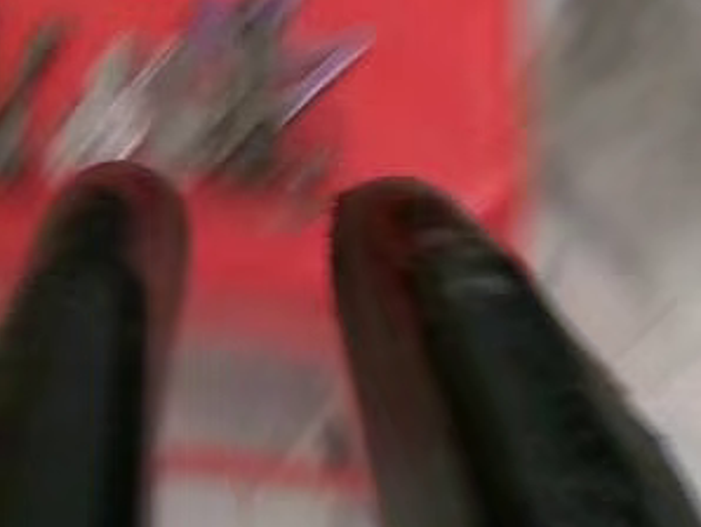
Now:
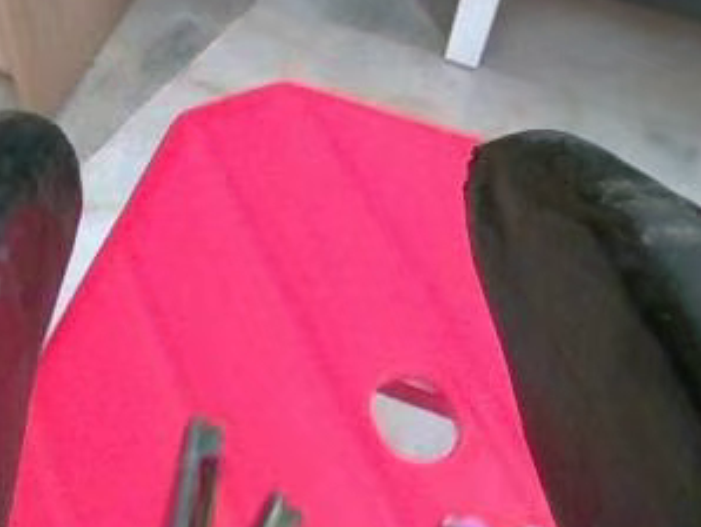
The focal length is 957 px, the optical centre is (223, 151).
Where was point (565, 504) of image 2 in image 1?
on the gripper
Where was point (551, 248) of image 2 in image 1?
on the gripper
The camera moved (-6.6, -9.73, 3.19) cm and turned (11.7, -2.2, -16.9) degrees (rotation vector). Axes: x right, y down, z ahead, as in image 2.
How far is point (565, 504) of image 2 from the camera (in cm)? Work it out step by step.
In image 1: it moves with the camera, so can't triangulate
Depth by eye ~ 8.1 cm
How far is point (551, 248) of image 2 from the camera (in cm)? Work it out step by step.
In image 1: it moves with the camera, so can't triangulate
Depth by eye ~ 8.2 cm
